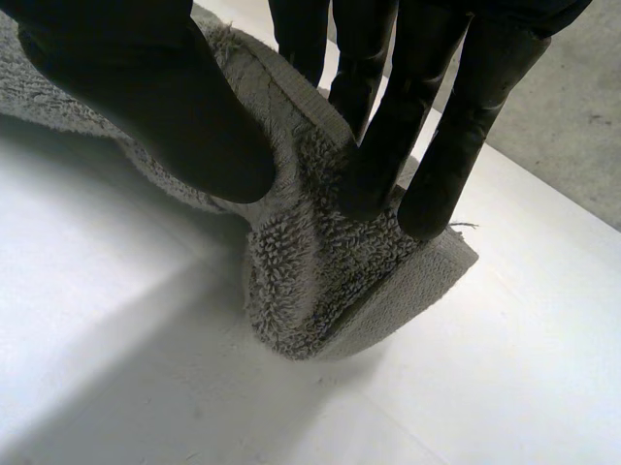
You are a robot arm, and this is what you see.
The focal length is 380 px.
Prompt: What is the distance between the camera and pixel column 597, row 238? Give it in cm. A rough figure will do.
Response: ~52 cm

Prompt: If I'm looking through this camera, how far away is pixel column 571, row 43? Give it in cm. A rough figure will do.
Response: ~51 cm

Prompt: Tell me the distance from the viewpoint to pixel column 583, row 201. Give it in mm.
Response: ~573 mm

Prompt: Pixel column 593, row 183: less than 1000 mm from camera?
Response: Yes

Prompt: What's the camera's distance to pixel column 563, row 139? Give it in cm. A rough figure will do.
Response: ~55 cm

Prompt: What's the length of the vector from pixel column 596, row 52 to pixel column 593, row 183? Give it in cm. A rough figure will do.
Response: ~18 cm

